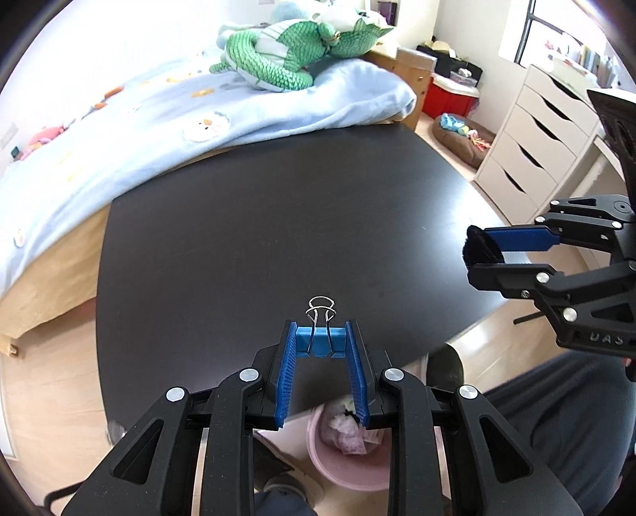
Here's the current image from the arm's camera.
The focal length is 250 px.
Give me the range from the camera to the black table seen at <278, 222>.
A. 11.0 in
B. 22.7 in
A
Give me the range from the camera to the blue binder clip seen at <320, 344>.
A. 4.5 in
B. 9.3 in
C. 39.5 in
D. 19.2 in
A
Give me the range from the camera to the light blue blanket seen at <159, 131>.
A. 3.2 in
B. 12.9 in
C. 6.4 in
B
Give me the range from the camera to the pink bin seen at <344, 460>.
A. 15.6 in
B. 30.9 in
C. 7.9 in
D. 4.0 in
A
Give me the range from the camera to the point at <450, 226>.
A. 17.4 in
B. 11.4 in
B
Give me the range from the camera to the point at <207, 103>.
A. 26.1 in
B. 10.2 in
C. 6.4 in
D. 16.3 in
D
